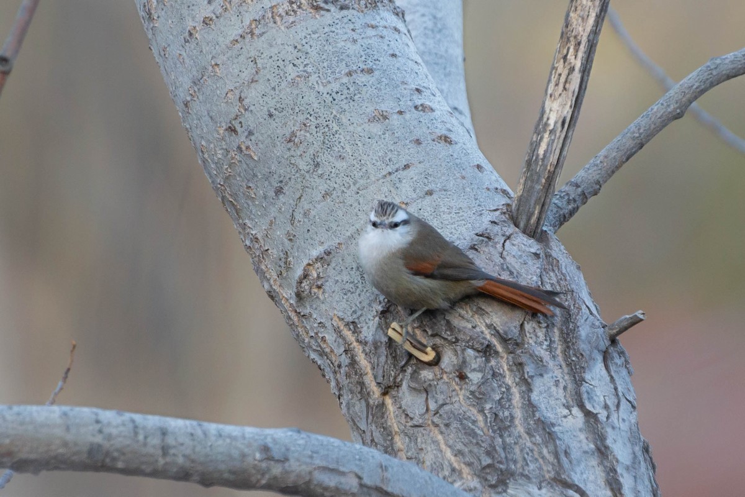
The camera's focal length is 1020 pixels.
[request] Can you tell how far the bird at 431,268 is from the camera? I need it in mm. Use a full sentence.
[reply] The camera depth at the bird at 431,268 is 634 millimeters.
